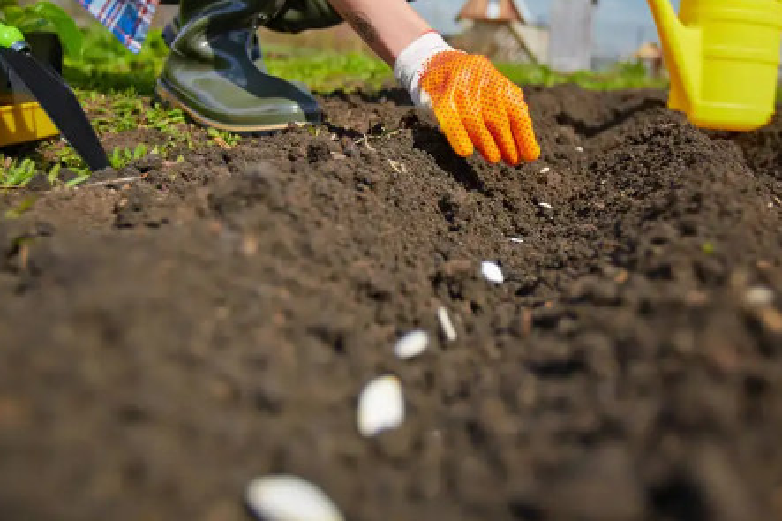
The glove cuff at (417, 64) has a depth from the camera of eighty-eight centimetres.
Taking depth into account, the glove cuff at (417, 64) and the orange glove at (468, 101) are nine centimetres apart.
